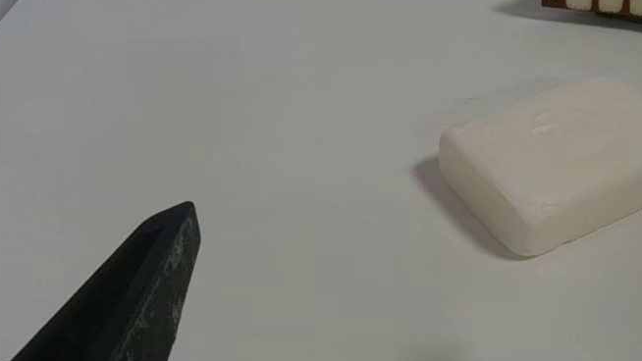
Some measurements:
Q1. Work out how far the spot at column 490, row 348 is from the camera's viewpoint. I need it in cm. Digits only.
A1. 22.6

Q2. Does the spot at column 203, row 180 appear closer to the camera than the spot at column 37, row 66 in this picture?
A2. yes

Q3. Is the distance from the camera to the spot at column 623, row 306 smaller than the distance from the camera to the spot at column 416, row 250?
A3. yes

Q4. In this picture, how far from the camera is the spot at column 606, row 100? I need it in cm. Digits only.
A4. 27.6

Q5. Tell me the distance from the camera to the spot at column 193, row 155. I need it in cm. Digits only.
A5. 33.6

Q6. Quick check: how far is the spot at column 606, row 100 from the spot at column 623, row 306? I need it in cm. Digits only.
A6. 9.6

